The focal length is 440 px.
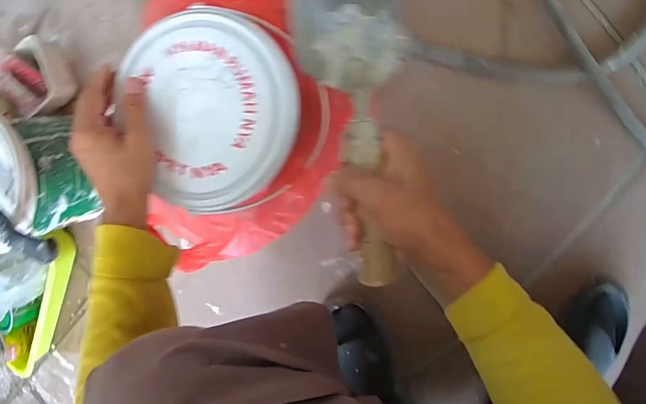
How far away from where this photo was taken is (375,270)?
348mm

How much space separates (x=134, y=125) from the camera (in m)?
0.353

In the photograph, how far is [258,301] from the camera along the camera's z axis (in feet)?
2.098

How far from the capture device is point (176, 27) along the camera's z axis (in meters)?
0.356

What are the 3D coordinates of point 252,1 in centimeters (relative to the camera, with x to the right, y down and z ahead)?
(-6.4, -20.9, 42.1)

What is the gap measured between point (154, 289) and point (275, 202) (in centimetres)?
14.5

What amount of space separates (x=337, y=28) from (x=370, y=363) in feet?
1.239

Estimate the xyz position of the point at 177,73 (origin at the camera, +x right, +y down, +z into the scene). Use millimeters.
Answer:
(-124, -115, 361)

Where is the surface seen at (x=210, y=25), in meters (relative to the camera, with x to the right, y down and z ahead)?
(-0.091, -0.154, 0.352)

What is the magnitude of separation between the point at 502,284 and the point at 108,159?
1.089ft

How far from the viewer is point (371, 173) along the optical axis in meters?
0.322

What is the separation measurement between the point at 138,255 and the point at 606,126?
21.93 inches

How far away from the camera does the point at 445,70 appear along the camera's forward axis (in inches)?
19.37

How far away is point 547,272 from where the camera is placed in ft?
1.682

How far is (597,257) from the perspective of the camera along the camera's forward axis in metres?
0.494

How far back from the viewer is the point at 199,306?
61.9 centimetres
